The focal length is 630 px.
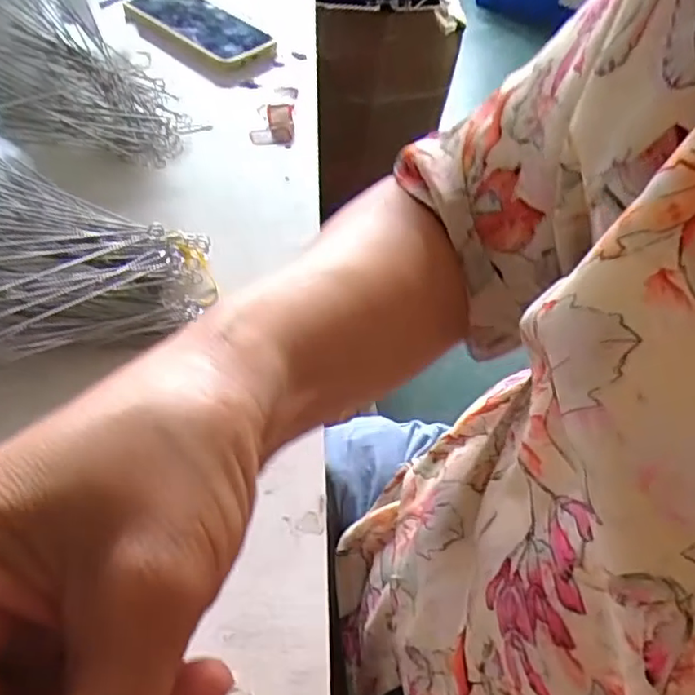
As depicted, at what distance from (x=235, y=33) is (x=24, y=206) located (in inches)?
12.90

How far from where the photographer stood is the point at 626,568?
159 millimetres

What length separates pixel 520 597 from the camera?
0.639ft

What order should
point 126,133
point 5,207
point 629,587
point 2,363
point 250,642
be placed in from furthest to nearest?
point 126,133
point 5,207
point 2,363
point 250,642
point 629,587

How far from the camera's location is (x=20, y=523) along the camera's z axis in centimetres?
10.8

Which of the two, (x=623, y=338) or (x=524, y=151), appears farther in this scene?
(x=524, y=151)

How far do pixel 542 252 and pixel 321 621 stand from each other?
20.1 cm

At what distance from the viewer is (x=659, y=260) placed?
0.164 metres

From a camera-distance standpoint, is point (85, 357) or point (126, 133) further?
point (126, 133)

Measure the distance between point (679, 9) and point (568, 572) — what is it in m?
0.153

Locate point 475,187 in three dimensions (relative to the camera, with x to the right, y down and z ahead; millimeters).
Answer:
(52, -65, 274)

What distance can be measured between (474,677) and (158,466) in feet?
0.551

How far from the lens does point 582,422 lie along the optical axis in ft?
0.557

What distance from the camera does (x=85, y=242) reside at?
0.398m

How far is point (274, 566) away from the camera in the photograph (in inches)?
12.39

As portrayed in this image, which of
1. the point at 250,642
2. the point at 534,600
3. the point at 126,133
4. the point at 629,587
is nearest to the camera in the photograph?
the point at 629,587

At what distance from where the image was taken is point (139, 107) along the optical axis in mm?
531

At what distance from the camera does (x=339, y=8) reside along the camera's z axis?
4.201 feet

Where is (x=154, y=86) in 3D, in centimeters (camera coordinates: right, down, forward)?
(-16.3, -21.5, 53.0)

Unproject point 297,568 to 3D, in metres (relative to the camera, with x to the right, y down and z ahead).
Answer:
(-0.027, 0.117, 0.318)

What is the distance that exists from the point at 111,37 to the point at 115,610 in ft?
2.053

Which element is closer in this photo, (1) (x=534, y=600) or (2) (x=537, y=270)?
(1) (x=534, y=600)

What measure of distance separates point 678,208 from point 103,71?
1.614ft
